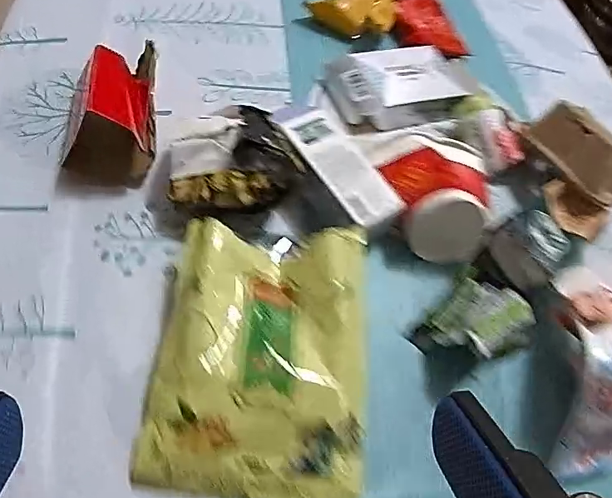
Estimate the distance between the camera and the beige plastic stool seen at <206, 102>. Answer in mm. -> not visible
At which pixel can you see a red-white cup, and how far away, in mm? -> <436, 199>, 287mm
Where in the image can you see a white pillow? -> no white pillow in view
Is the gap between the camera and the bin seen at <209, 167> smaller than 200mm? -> not in this picture
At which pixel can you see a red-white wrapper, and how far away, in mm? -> <607, 374>, 243mm
